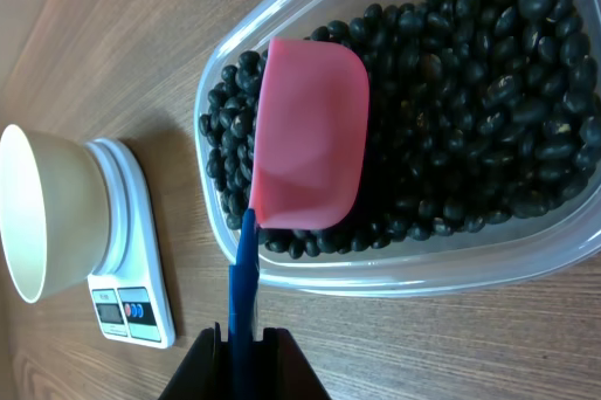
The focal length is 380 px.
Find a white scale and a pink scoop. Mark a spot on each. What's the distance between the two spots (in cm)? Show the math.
White scale: at (125, 281), depth ≈ 38.1 cm
Pink scoop: at (312, 115), depth ≈ 12.7 cm
Gap across the image ≈ 17.8 cm
Depth gap = 38.1 − 12.7 = 25.4 cm
Straight-line distance = √(gap across the image² + depth gap²) = √(17.8² + 25.4²) = 31.0 cm
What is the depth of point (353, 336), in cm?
22.3
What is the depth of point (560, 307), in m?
0.15
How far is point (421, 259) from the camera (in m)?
0.12
